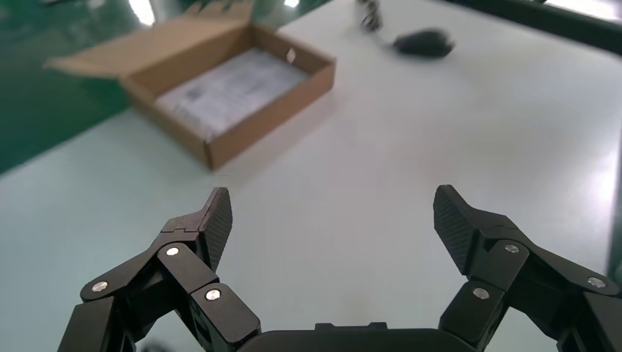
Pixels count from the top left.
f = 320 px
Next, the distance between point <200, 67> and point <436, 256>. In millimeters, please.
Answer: 475 millimeters
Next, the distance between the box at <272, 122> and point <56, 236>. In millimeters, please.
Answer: 294 millimeters
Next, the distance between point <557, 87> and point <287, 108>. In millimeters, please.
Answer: 535 millimeters
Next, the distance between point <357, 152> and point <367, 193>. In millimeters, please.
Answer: 77 millimeters
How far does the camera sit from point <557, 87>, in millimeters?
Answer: 612 millimeters
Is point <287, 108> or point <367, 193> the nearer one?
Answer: Point <367, 193>
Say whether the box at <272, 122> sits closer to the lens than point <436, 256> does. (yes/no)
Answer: No
